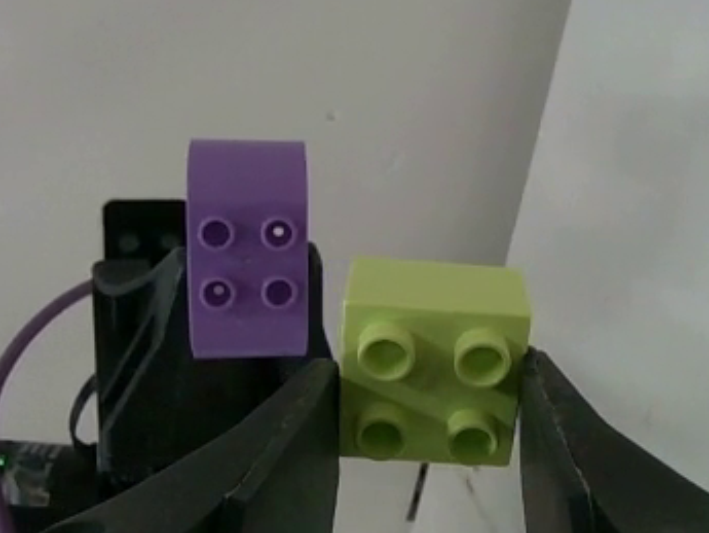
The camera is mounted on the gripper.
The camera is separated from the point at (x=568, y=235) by 56.5 centimeters.
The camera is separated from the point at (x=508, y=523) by 57.9 centimeters.
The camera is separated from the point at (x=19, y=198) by 70.0 centimeters.
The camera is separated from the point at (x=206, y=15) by 68.9 centimeters.
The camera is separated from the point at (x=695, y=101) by 42.7 centimeters.
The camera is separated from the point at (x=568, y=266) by 55.5 centimeters.
